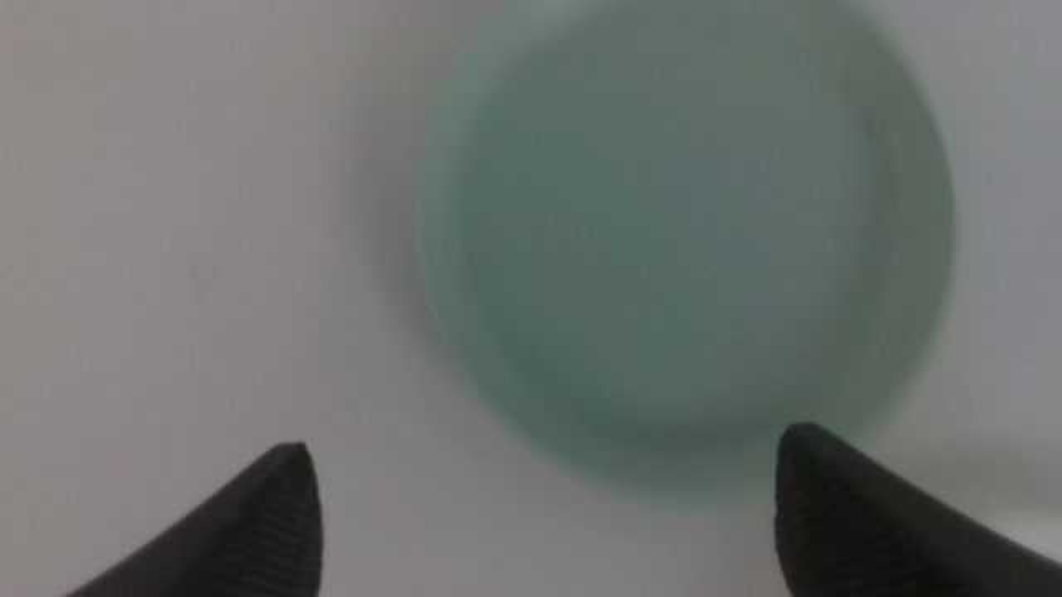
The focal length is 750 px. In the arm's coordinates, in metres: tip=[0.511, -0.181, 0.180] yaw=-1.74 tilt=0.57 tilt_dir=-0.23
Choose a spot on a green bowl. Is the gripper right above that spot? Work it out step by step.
Green bowl: pixel (687, 214)
Going straight down, the gripper lands at: (536, 459)
Gap right in the image ≈ 0.060 m
Gap up in the image ≈ 0.087 m
Image right, in the arm's axes = (cos(yaw), sin(yaw)) = (cos(-1.74), sin(-1.74)) = (-0.168, -0.986)
Image up, in the arm's axes = (-sin(yaw), cos(yaw)) = (0.986, -0.168)
Move = gap right × image right + gap up × image up = 0.060 × (-0.168, -0.986) + 0.087 × (0.986, -0.168) = (0.076, -0.074) m
Goal = tip + move = (0.511, -0.181) + (0.076, -0.074) = (0.587, -0.255) m
Distance to move = √(0.076² + (-0.074)²) = 0.106 m
Lined up (within 0.02 m)? 0.106 ≥ 0.02, so no
